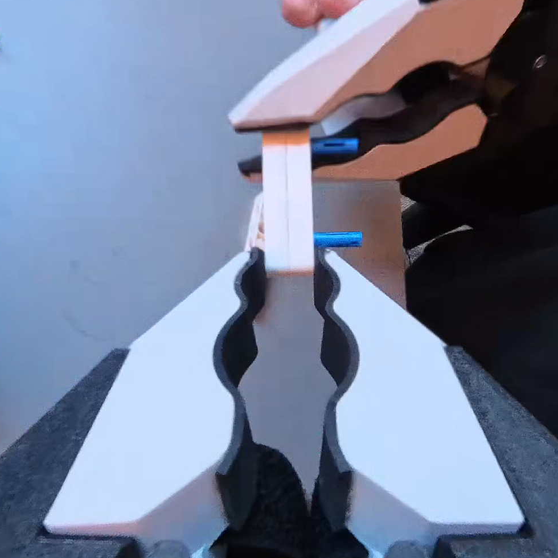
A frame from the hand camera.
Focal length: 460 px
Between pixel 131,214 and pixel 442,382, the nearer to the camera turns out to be pixel 442,382.
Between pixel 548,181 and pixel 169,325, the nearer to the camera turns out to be pixel 169,325.
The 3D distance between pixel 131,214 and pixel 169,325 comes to 9.2 cm.
